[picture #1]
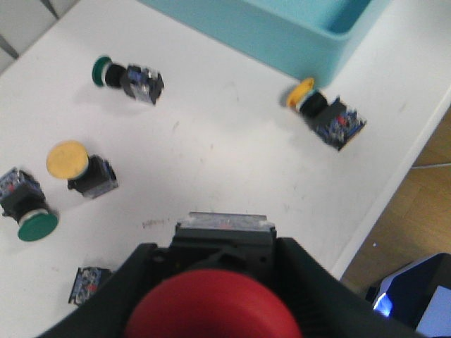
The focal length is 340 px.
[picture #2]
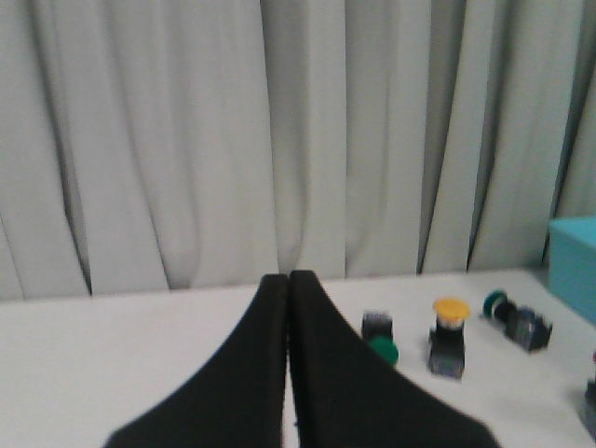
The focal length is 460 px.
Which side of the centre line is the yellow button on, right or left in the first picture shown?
Left
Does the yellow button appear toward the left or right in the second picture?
Right
